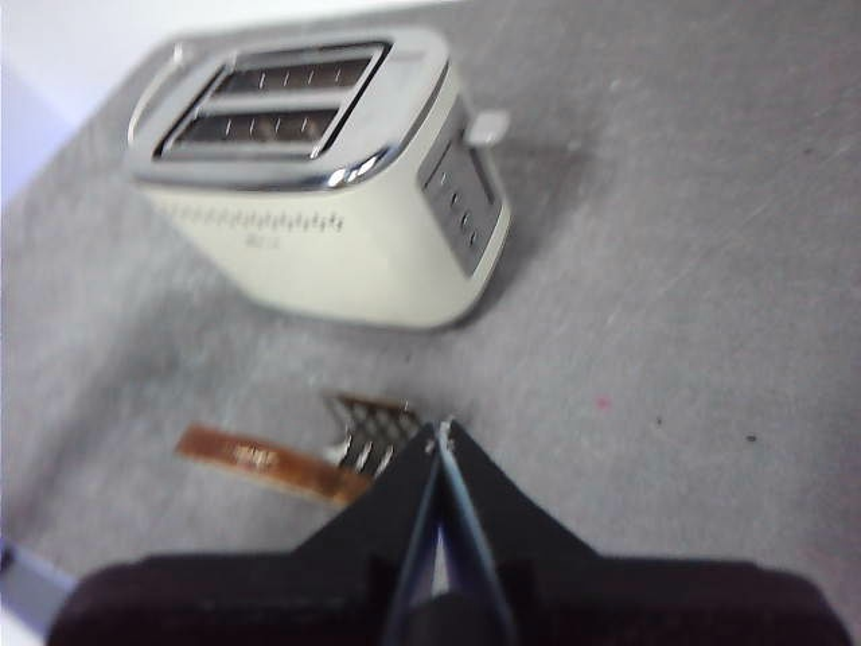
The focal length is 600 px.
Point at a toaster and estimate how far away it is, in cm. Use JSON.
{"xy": [320, 164], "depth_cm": 35.8}
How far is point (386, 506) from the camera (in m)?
0.091
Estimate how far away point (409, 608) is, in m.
0.087
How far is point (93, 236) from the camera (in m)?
0.747
